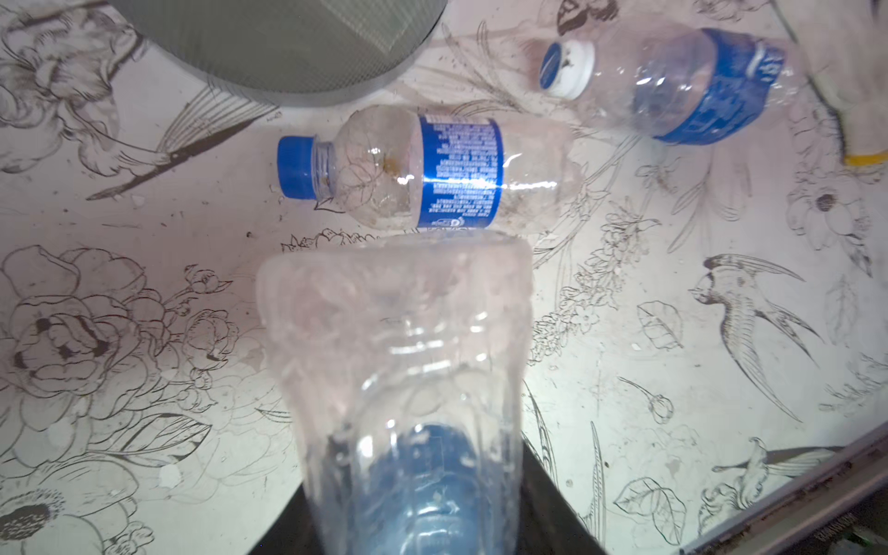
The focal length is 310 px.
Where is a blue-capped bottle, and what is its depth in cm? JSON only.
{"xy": [658, 77], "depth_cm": 19.7}
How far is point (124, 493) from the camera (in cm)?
17.0
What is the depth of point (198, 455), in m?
0.178
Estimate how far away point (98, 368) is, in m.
0.170
